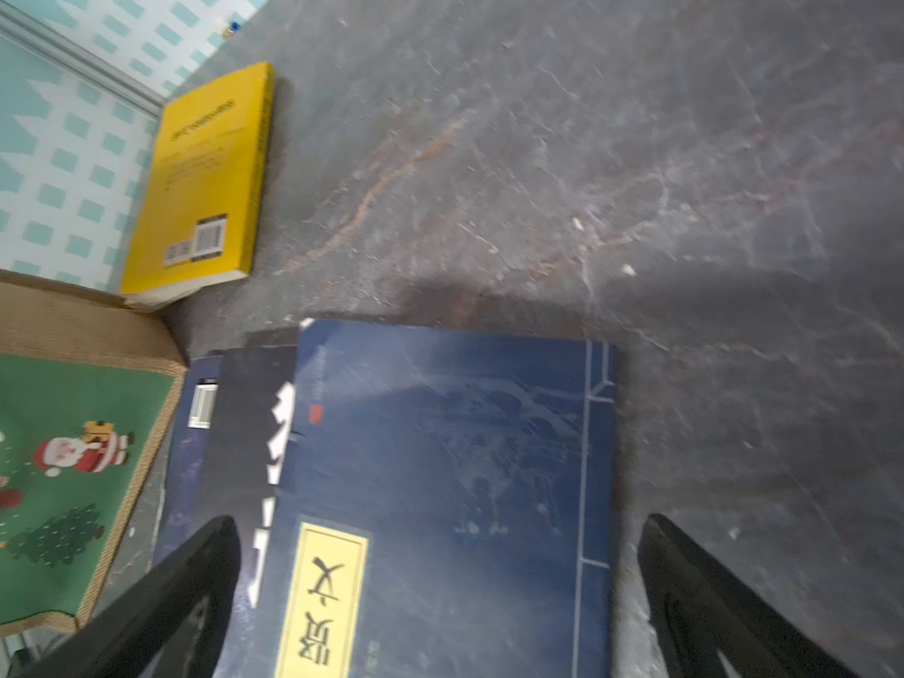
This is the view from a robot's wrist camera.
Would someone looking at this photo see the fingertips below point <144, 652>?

No.

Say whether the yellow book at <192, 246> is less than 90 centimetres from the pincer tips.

Yes.

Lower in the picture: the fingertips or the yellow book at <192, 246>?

The fingertips.

